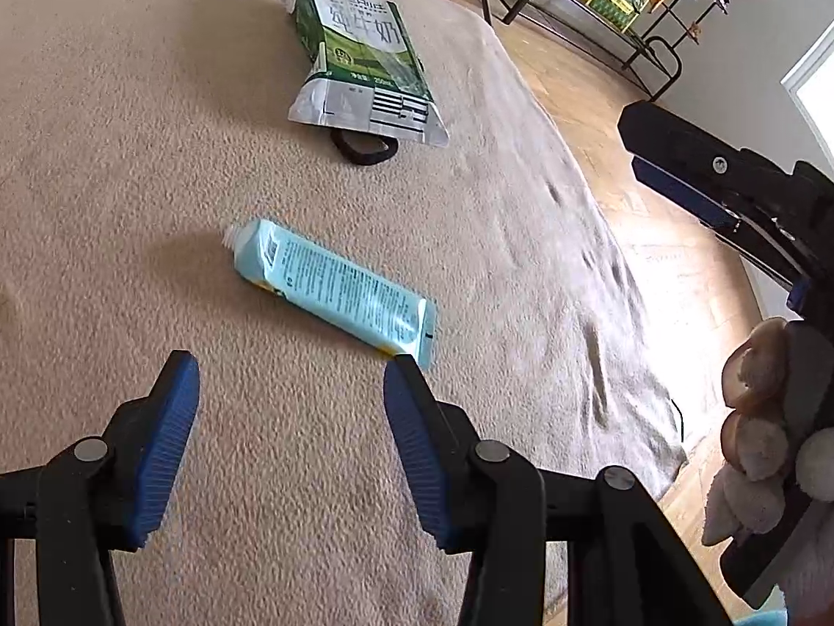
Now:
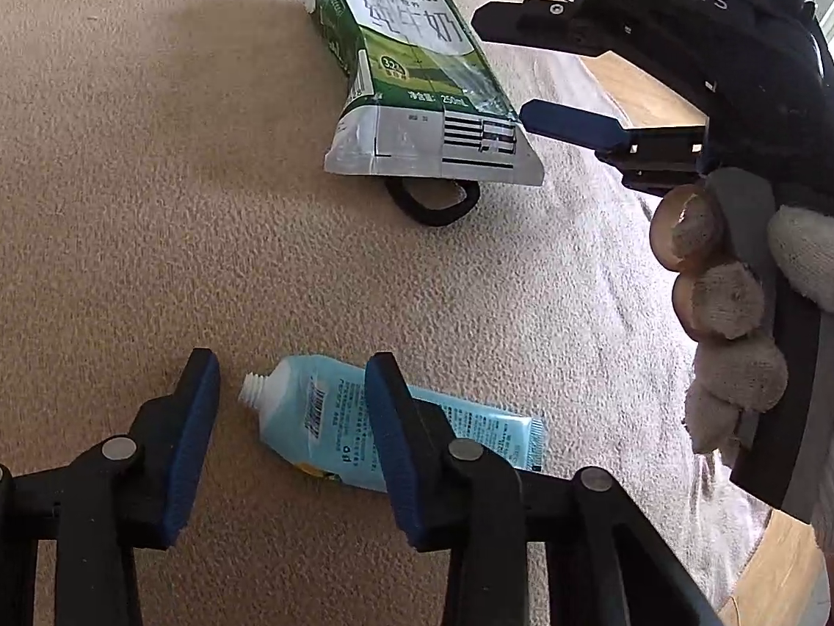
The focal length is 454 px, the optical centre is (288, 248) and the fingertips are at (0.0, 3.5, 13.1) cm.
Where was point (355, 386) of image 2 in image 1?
[298, 245]
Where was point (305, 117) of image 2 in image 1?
[278, 83]
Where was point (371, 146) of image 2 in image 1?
[321, 106]
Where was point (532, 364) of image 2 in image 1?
[428, 266]
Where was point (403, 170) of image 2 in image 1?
[342, 124]
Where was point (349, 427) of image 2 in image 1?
[293, 267]
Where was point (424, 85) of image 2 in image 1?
[363, 70]
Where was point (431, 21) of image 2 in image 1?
[378, 27]
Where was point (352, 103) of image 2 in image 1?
[311, 77]
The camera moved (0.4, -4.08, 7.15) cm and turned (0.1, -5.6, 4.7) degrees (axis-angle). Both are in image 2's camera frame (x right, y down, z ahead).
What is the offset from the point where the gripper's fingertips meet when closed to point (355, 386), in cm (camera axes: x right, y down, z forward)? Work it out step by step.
In image 1: (298, 245)
Lens distortion: small
With the camera's turn undone = (298, 245) rotated by (-0.1, 5.6, -4.7) degrees = (342, 243)
Parallax in y = 243 − 386 = -143 px
Pixels from centre = 243 − 248 = -5 px
Depth = (focal length × move down − pixels from centre × move ahead) / parallax = (454 × (-4.08) − (-5) × 7.15) / (-143) = (-1852.32 − (-35.75)) / (-143) = -1816.57 / (-143) = 12.7 cm
Right of the camera = (x − centre x) × depth / focal length = (355 − 288) × 12.7 / 454 = 1.9 cm
Down from the camera = (y − centre y) × depth / focal length = (386 − 248) × 12.7 / 454 = 3.9 cm
From the fingertips = (right, down, depth) − fingertips = (1.9, 3.9, 12.7) − (0.0, 3.5, 13.1) = (1.9, 0.4, -0.4) cm
Between the fingers? yes
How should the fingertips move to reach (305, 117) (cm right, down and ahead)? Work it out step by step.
In image 1: (278, 83)
Lens distortion: too large to triangulate
Estimated depth ≈ 18.3 cm
Right of the camera ≈ 0.7 cm
Down from the camera ≈ -5.5 cm
From the fingertips = (right, down, depth) − fingertips = (0.7, -5.5, 18.3) − (0.0, 3.5, 13.1) = (0.7, -9.0, 5.2) cm
Between the fingers? no
